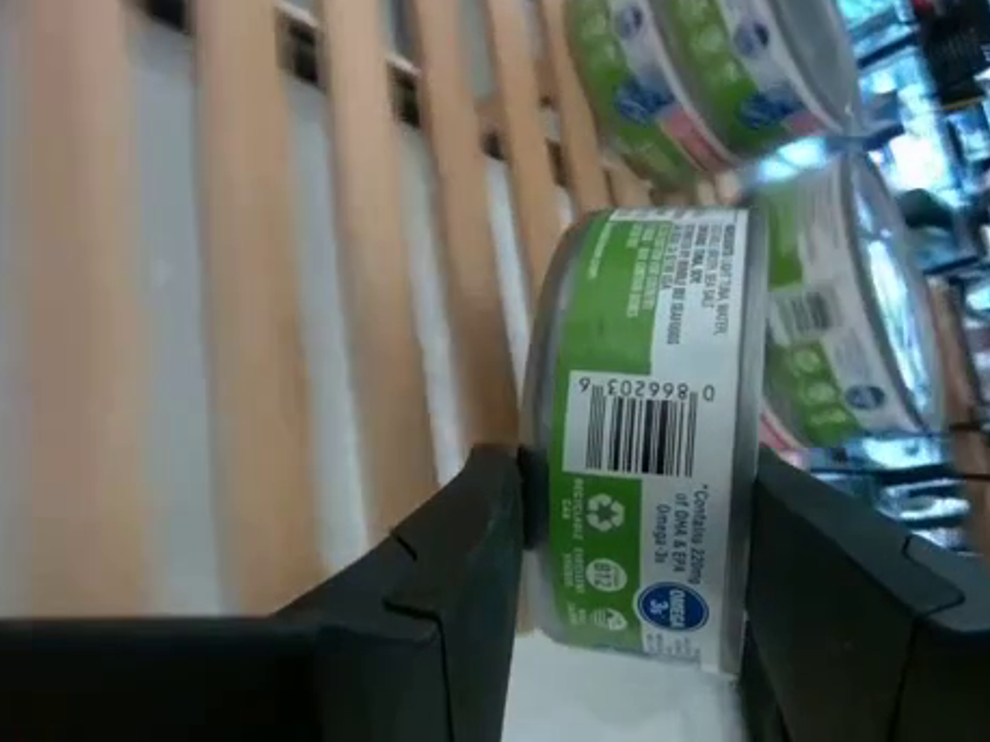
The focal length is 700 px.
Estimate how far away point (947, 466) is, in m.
1.545
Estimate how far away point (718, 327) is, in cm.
9.1
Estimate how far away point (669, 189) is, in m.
0.238
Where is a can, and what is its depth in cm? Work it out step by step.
Location: (645, 364)
Opposite edges: (521, 429), (756, 442)
Size in the image = √((756 − 521)² + (442 − 429)²) = 235 px
Real size ≈ 3.1 cm
Distance from the camera = focal length × real size ÷ size in the image = 700 × 3.1 ÷ 235 = 9.2 cm
